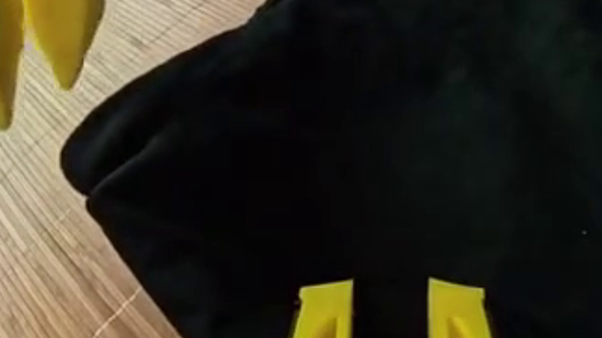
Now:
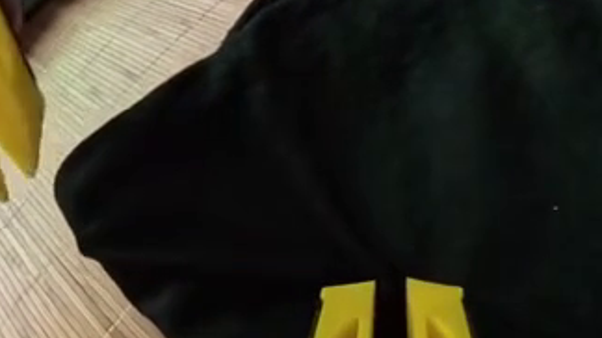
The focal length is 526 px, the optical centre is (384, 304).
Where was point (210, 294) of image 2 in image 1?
[229, 291]
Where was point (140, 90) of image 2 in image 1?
[148, 61]
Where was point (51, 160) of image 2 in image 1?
[44, 126]
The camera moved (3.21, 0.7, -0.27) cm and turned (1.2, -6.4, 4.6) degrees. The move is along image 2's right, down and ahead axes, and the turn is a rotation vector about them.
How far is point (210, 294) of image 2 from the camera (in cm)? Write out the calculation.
In image 1: (229, 291)
Lens distortion: small
With the camera's turn undone = (229, 291) rotated by (-1.2, 6.4, -4.6) degrees = (291, 312)
Disparity in x = 291 - 210 = 81 px
Pixels from centre = 291 - 384 = -93 px
Depth = (focal length * move right - pixels from centre * move ahead) / disparity = (526 * 3.21 - (-93) * (-0.27)) / 81 = (1688.46 - 25.11) / 81 = 1663.35 / 81 = 20.5 cm
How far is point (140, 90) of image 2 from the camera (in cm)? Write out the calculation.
In image 1: (148, 61)
Lens distortion: too large to triangulate
Depth by eye ~ 27.1 cm
